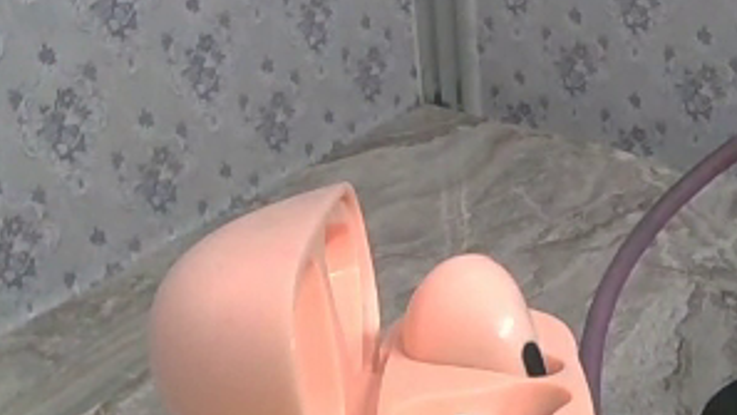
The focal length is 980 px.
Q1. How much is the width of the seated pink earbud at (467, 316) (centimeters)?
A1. Approximately 1.2 centimeters.

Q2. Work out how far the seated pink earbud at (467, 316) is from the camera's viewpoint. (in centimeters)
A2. Approximately 9.5 centimeters.

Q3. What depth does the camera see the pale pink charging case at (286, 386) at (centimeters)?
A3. Approximately 7.0 centimeters.

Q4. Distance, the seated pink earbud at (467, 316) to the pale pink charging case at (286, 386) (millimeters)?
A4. Approximately 28 millimeters.

